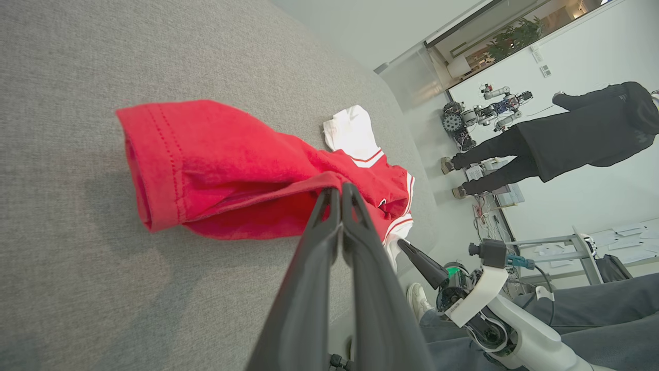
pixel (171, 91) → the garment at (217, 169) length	12.6 cm
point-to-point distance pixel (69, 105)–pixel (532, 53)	411.3 cm
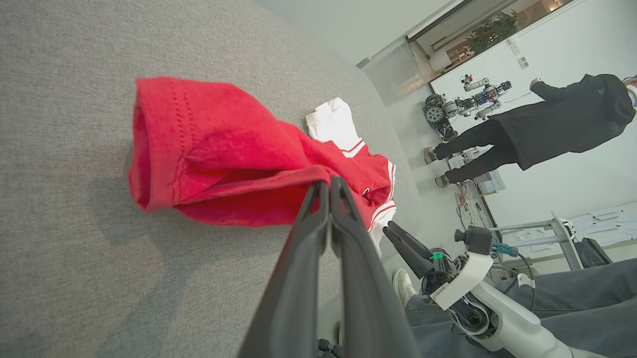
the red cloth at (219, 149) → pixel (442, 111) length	297.7 cm
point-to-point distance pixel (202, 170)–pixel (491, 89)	332.7 cm
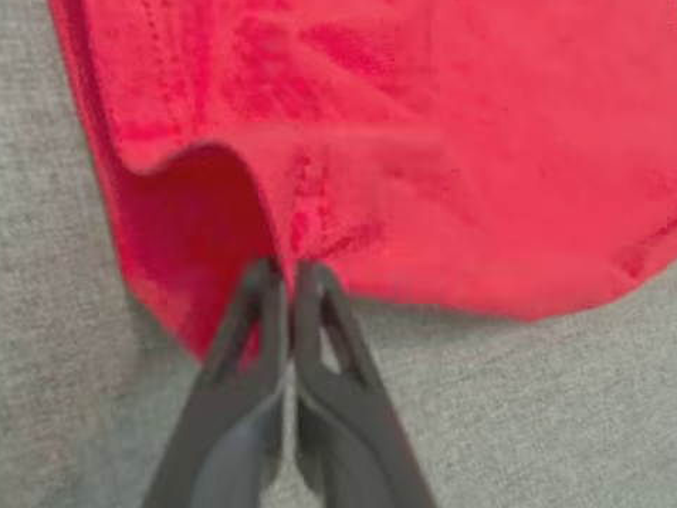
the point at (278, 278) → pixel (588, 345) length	11.4 cm
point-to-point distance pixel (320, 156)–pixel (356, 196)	1.1 cm
